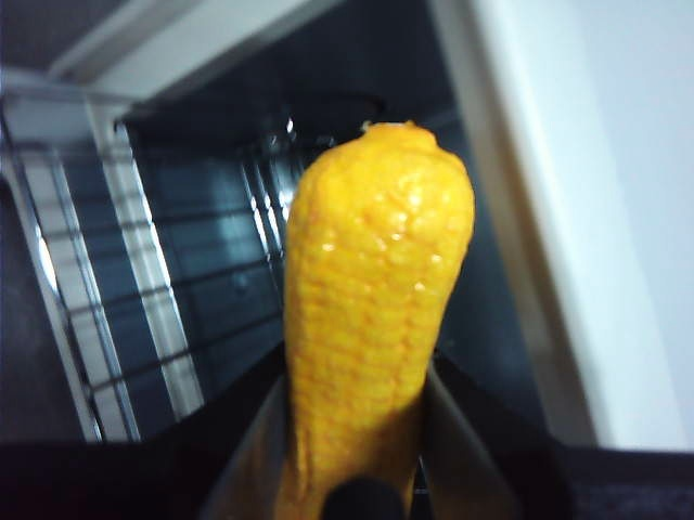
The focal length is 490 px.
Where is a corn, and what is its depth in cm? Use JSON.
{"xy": [382, 217], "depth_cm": 8.8}
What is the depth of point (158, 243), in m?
0.219
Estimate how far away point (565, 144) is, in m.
0.123
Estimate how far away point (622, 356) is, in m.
0.128
